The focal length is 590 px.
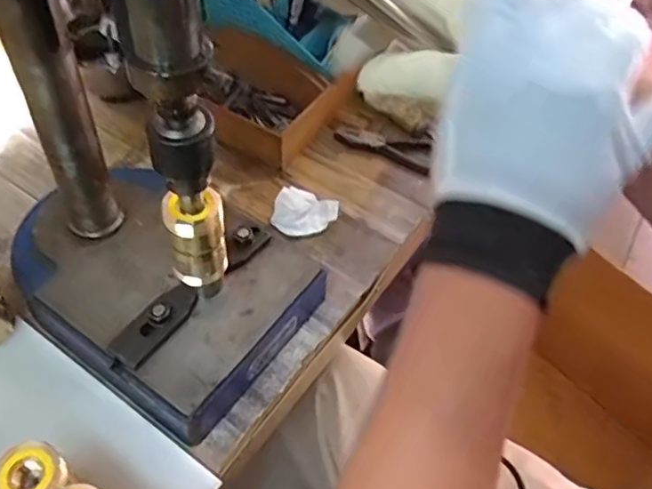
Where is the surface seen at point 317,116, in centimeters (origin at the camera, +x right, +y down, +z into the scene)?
(-1.0, -13.1, 60.8)

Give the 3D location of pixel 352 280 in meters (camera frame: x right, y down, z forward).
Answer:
(0.024, 0.034, 0.558)

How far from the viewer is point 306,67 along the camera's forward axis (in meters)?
0.66

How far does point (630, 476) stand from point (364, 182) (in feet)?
2.38

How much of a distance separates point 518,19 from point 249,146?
1.236 feet

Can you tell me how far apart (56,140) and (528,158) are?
0.32m

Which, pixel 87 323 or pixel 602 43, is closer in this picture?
pixel 602 43

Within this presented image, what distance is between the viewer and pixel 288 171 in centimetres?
63.6

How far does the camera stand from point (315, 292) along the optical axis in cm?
50.0

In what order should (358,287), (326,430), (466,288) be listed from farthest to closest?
(326,430), (358,287), (466,288)

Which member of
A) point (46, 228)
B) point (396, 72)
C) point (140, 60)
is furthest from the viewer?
point (46, 228)

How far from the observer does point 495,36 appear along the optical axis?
0.983ft

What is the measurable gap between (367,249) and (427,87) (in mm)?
267

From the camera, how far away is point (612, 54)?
0.935 ft

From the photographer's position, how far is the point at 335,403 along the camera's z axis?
2.097ft

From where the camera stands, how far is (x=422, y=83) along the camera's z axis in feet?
1.11

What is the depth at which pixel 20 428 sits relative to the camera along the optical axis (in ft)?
1.41

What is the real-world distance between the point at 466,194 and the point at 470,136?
0.03 metres

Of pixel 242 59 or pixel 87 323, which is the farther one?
pixel 242 59

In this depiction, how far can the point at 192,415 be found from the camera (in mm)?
411

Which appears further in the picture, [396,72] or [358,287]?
[358,287]

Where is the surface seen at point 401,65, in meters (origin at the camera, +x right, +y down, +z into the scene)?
(0.043, -0.103, 0.341)

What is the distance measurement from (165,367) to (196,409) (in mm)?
40
